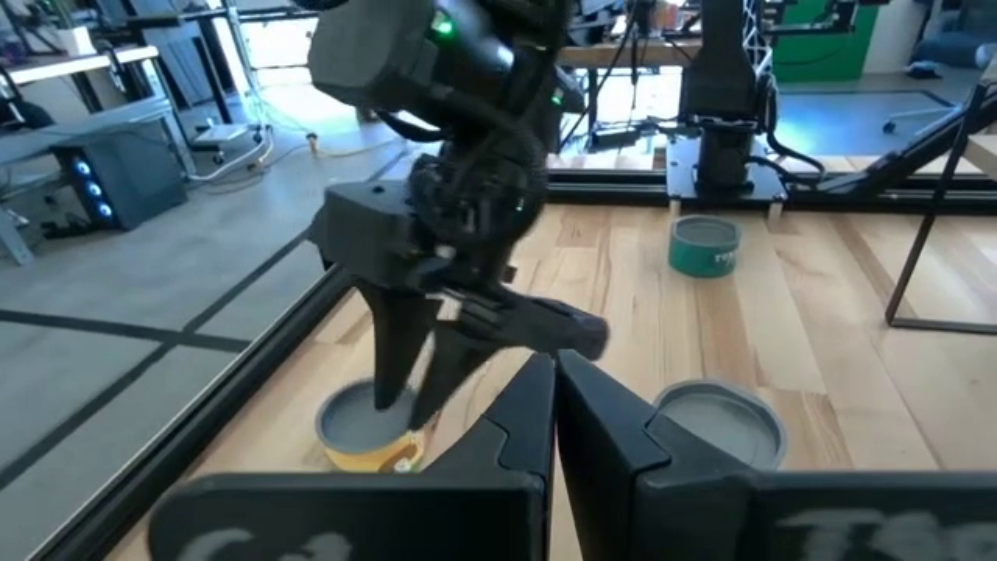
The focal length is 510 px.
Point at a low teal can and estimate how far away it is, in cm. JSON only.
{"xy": [704, 234], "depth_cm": 47.8}
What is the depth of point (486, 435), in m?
0.068
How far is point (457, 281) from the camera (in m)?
0.243
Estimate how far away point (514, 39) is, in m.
0.235
